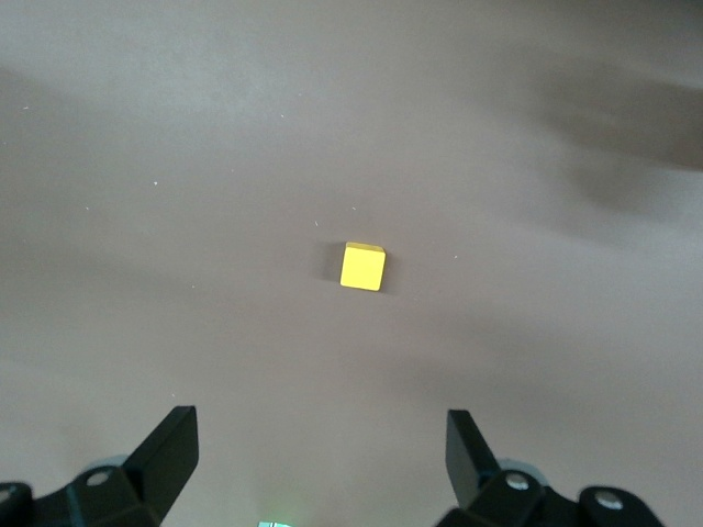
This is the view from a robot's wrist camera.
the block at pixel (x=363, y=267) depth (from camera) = 20.5 inches
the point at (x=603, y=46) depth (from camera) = 20.2 inches
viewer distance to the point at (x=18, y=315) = 23.9 inches
